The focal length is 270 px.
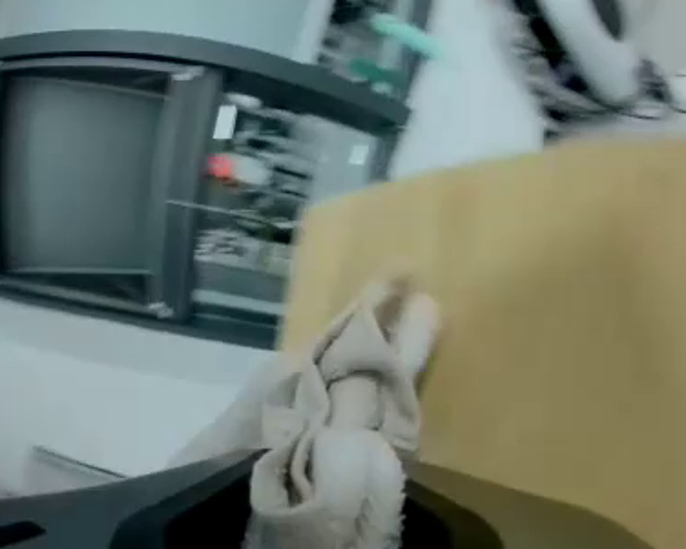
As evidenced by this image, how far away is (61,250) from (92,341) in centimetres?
50.5

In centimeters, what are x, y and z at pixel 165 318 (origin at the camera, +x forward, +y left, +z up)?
(84.2, 62.3, -14.1)

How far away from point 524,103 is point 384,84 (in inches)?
19.20

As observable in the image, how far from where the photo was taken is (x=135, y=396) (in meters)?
0.634

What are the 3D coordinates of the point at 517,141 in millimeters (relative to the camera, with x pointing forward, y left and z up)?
(660, -462, 360)

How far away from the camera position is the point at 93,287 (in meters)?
0.802

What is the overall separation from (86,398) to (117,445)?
21.8 centimetres

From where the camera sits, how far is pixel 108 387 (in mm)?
602

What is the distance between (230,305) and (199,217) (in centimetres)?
44.3

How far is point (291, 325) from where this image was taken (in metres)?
0.429

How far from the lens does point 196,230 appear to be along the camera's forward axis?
0.809m

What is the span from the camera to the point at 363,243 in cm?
24.7

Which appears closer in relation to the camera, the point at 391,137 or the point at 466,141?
the point at 466,141

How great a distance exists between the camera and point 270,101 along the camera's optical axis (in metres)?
0.876

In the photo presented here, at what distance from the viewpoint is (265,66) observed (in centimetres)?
70.5

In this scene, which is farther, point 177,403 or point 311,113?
point 311,113
